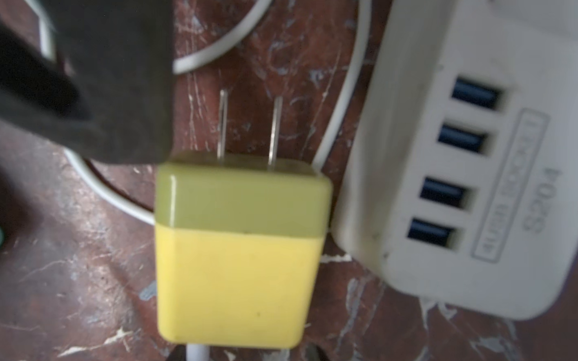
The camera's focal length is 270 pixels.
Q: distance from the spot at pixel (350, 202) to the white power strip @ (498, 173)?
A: Around 1.4 inches
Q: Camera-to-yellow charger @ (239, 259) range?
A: Around 2.4 inches
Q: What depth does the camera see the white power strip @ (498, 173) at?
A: Around 2.9 inches
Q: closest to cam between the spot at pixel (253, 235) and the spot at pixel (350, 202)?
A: The spot at pixel (253, 235)
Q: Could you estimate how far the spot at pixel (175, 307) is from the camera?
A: Around 2.5 inches
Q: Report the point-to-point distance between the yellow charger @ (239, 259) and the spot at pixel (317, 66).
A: Around 2.5 inches
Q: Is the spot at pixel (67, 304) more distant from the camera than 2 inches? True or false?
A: True
